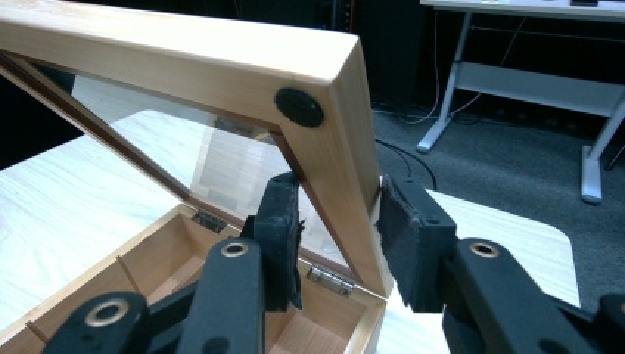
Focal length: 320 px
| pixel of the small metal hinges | (329, 279) |
